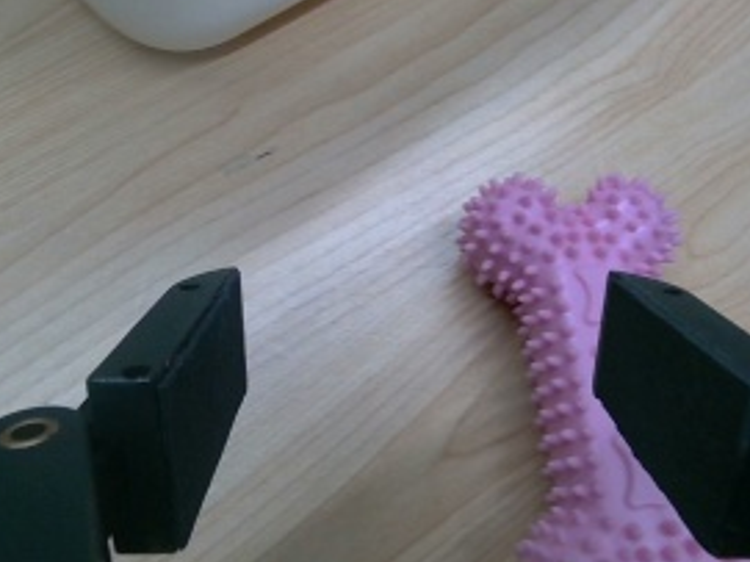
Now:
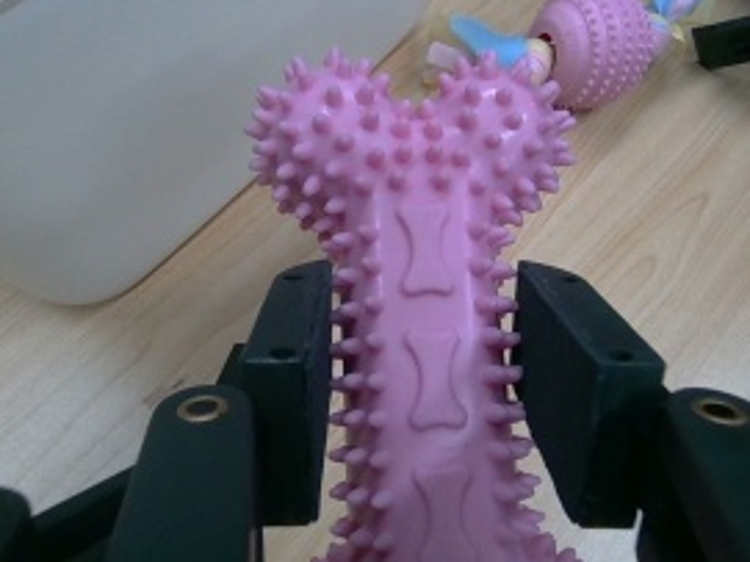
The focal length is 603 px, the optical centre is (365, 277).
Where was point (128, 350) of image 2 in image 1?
[211, 113]
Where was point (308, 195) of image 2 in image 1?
moved
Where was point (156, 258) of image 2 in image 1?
[260, 12]
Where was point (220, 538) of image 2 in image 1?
on the gripper
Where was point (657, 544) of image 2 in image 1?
on the gripper
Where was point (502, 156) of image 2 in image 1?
moved
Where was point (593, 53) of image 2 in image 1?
out of view
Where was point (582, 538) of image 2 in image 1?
out of view
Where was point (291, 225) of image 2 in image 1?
[421, 16]
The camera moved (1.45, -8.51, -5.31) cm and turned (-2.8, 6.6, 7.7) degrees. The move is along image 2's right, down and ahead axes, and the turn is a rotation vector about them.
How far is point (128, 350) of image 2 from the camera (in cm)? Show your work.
Match in image 1: (211, 113)
Lens distortion: small
With the camera's turn undone = (211, 113) rotated by (2.8, -6.6, -7.7) degrees = (108, 102)
Shift in y = 102 - 350 = -248 px
Pixels from centre = 102 - 277 = -175 px
Depth = (focal length · move down - pixels from centre · move ahead) / shift = (603 · (-8.51) - (-175) · (-5.31)) / (-248) = (-5131.53 - 929.25) / (-248) = -6060.78 / (-248) = 24.4 cm
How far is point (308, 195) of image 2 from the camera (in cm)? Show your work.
Match in image 1: it moved, so can't triangulate
Depth ≈ 9.2 cm
